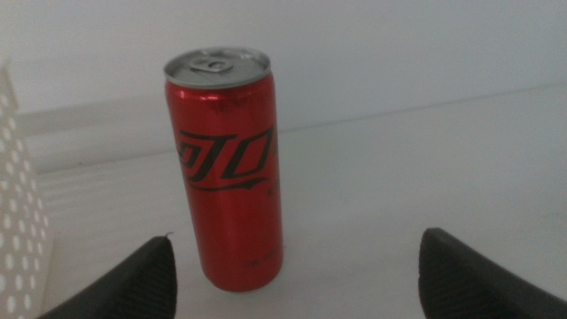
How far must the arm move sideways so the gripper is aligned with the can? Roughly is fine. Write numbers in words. three centimetres to the left
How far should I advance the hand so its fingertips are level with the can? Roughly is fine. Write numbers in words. nine centimetres
